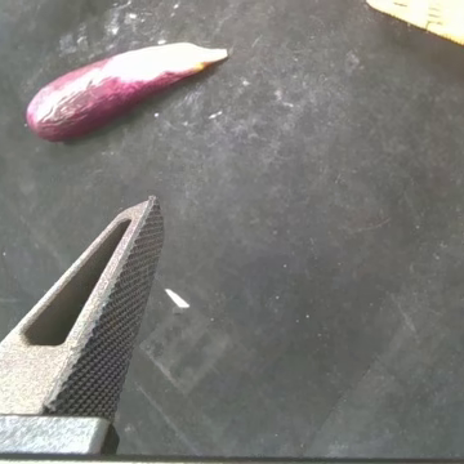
What is the real-world size of the long purple eggplant near [72, 107] at its longest? [inches] -> About 5.9 inches.
